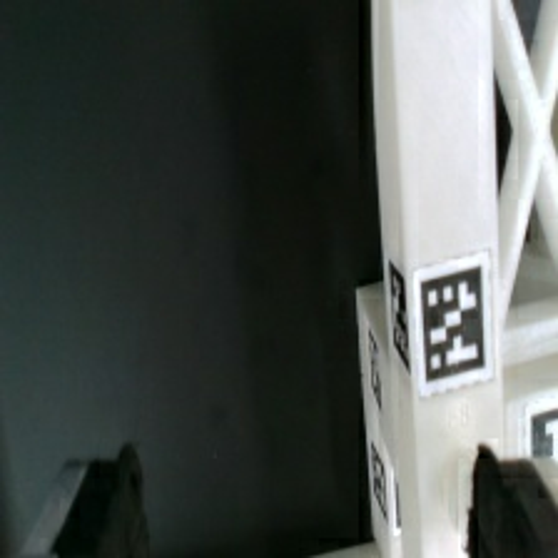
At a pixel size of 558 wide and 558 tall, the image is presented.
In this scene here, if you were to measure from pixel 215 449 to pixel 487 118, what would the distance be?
183mm

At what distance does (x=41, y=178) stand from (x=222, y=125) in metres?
0.103

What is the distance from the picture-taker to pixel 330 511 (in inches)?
9.90

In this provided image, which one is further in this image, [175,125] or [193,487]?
[193,487]

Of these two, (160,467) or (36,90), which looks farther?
(160,467)

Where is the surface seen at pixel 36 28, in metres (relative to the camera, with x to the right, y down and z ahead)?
(-0.131, -0.073, 0.208)

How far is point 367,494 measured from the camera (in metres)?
0.250

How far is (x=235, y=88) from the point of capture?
214mm

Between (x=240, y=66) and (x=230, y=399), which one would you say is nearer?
(x=240, y=66)

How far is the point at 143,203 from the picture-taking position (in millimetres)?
222

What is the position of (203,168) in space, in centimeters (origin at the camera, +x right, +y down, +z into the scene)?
(-4.5, -3.4, 22.0)

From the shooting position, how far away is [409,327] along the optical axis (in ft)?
0.426

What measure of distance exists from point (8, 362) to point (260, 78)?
176 mm

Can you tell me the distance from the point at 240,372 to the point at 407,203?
13.7 centimetres

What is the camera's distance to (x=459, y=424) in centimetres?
13.4

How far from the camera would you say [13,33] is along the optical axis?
0.683ft

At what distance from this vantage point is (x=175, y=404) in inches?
9.43

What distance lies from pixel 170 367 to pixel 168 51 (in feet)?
0.335

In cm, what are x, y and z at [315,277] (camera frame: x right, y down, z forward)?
(1.9, 0.1, 23.0)

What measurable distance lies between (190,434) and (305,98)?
0.132 metres

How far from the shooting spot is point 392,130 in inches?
5.08
